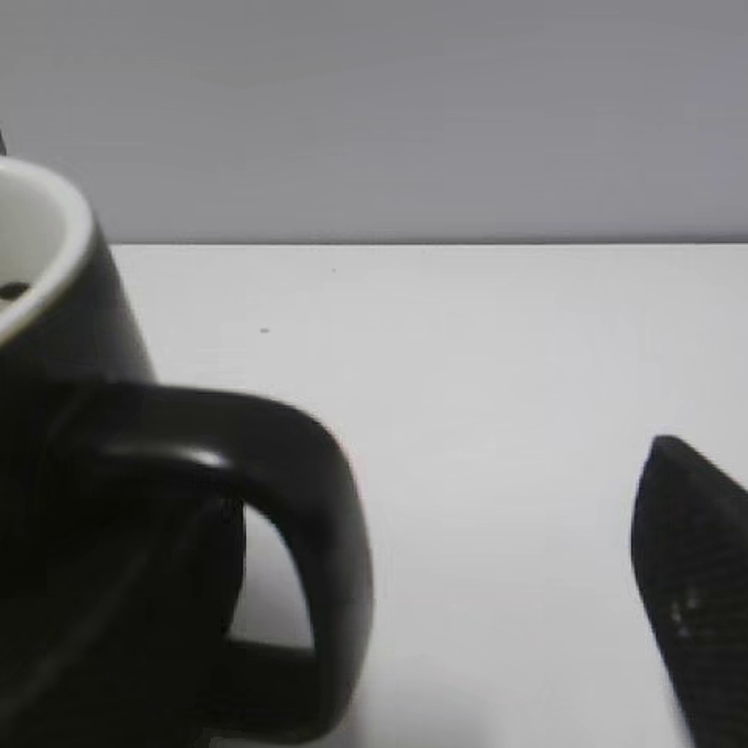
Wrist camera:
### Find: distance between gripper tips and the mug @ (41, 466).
6.0 centimetres

